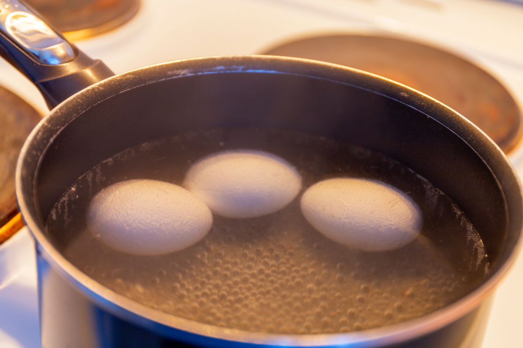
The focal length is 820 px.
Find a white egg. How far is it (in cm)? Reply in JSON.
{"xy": [148, 217], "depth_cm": 34.4}
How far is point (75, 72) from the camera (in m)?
0.334
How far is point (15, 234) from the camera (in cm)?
34.9
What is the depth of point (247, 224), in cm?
36.5
